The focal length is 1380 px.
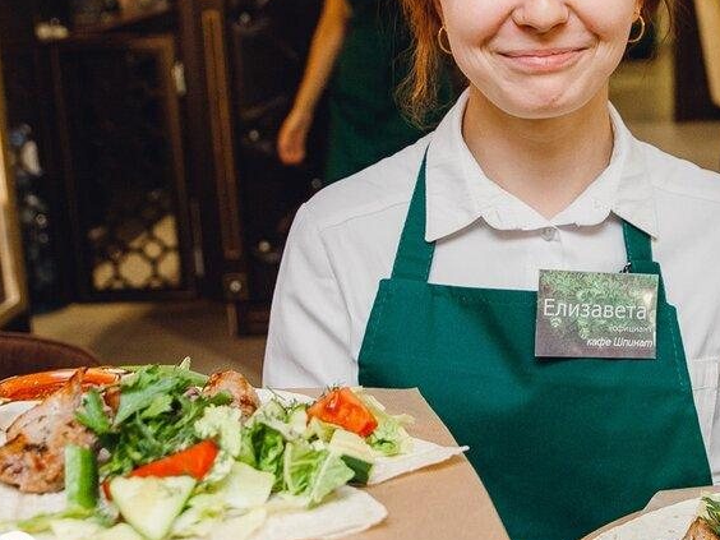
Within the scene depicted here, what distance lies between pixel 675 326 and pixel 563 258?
0.13m

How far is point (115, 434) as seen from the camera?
1.07 meters

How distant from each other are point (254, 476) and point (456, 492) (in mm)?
146

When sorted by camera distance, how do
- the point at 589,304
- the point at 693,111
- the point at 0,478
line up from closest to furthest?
the point at 0,478, the point at 589,304, the point at 693,111

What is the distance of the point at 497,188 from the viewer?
1.36m

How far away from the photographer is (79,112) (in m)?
5.49

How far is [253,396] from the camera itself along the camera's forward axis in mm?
1177

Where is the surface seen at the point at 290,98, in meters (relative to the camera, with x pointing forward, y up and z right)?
(5.09, 0.62, -0.25)

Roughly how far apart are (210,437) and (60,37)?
4.60 m

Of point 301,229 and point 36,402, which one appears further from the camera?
point 301,229

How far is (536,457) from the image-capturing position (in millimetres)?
1315

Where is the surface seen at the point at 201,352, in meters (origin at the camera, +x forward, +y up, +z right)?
(5.01, -0.29, -0.56)

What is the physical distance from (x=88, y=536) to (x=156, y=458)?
0.41 ft

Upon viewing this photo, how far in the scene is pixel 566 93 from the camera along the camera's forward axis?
3.97ft

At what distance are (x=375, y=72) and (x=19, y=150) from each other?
1.66m

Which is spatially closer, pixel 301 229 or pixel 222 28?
pixel 301 229

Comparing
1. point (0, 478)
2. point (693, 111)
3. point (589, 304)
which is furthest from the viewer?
point (693, 111)

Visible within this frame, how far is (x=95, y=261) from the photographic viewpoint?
5.62 m

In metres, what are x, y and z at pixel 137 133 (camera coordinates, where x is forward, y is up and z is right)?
(5.50, 0.53, -0.85)

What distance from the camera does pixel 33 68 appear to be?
537 cm

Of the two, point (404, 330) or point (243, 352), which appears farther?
point (243, 352)

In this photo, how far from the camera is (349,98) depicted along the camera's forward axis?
14.2ft

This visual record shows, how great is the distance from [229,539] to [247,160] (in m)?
4.27
